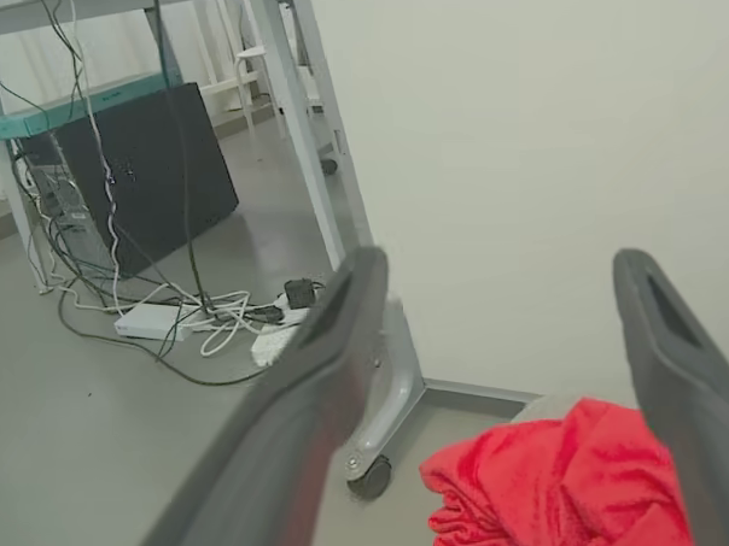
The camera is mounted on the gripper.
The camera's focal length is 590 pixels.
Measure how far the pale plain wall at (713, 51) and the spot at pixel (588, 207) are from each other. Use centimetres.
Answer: About 23.6 centimetres
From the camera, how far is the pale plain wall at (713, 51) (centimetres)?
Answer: About 52.3 centimetres
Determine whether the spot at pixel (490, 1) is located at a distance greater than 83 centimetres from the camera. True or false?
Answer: False
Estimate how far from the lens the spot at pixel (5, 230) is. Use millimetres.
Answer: About 2480 millimetres
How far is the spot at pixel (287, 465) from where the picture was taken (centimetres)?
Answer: About 7.2 centimetres
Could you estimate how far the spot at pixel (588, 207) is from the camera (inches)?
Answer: About 27.2 inches
